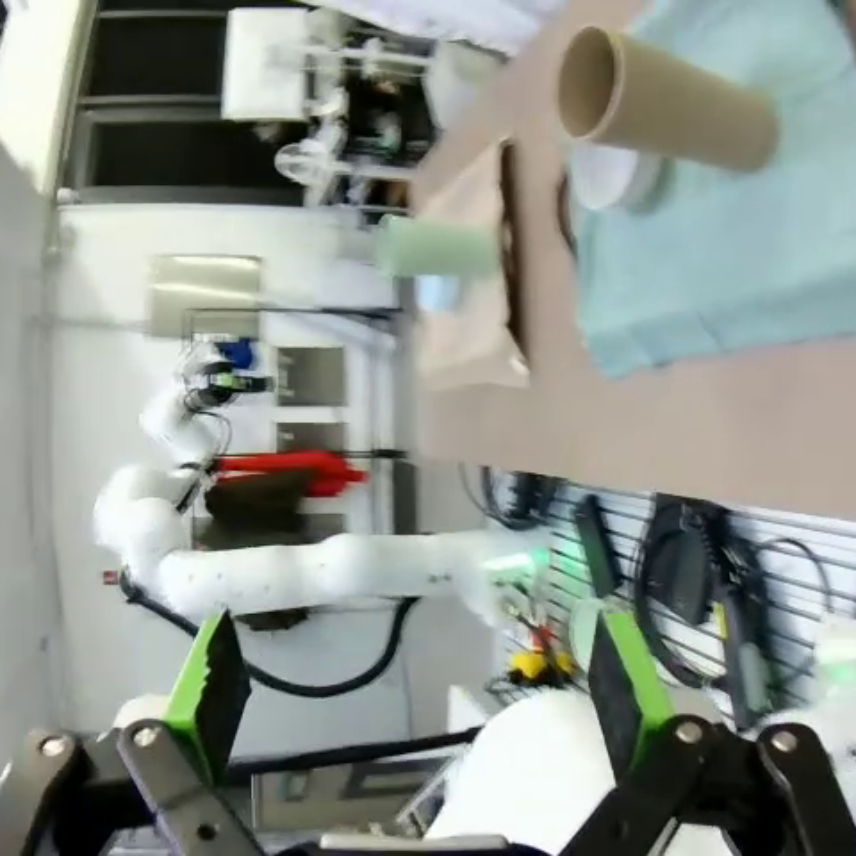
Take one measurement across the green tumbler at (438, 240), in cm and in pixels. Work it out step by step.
Actual span ≈ 7.5 cm
Edge pixels: (438, 273), (439, 221)
Span in pixels = √((439 - 438)² + (273 - 221)²) = 52 px
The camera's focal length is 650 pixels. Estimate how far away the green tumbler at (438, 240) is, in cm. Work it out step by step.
Distance = focal length · actual span / span in pixels = 650 · 7.5 / 52 = 93.8 cm
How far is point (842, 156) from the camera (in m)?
0.340
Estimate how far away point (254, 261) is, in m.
4.235
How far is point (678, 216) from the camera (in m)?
0.521
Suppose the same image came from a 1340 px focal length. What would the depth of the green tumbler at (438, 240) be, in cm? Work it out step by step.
Distance = focal length · actual span / span in pixels = 1340 · 7.5 / 52 = 193.3 cm
